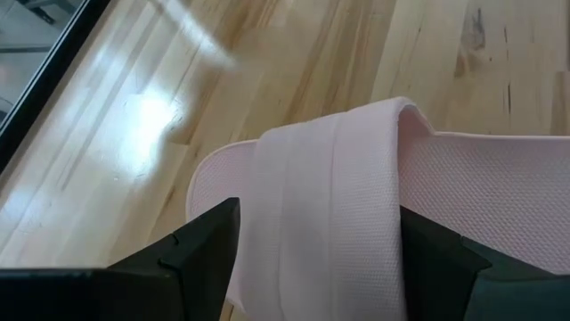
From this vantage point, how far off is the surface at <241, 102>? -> 224 millimetres
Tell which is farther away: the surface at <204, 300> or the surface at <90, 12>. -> the surface at <90, 12>
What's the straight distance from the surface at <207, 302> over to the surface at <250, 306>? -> 49 millimetres
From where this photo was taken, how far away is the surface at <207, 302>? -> 73 millimetres
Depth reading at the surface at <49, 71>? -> 373 millimetres
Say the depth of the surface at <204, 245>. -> 69 millimetres
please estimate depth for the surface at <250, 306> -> 117 millimetres
